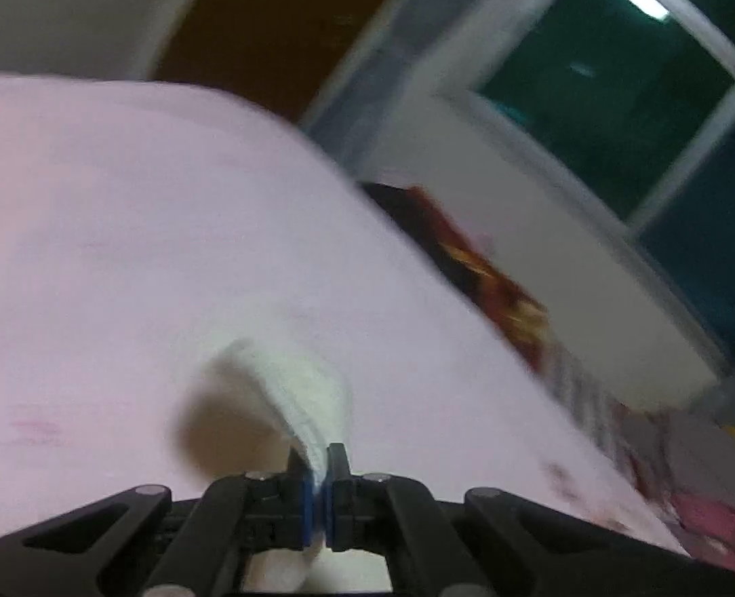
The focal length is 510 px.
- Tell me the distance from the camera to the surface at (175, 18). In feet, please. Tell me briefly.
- Its depth is about 6.1 feet.
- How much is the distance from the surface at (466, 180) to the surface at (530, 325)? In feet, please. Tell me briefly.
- About 2.3 feet, straight-line.
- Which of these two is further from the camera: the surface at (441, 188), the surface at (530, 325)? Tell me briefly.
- The surface at (441, 188) is the farther one.
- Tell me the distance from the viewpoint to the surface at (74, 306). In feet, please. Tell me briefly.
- The depth is 0.7 feet.
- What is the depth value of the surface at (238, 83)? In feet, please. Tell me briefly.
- Roughly 6.1 feet from the viewpoint.
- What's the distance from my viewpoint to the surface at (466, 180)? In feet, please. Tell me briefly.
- 5.7 feet.
